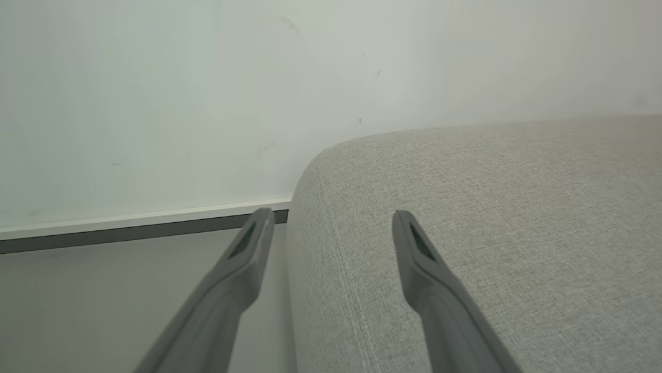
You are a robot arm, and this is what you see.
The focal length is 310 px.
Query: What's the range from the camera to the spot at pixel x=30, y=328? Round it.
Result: Roughly 19 in
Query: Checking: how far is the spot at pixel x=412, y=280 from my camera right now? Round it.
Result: Roughly 3 in
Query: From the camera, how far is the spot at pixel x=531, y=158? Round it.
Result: Roughly 12 in
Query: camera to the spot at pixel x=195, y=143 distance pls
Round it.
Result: Roughly 23 in
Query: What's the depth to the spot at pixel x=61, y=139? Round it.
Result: Roughly 21 in
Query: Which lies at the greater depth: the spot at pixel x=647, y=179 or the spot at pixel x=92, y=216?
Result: The spot at pixel x=92, y=216
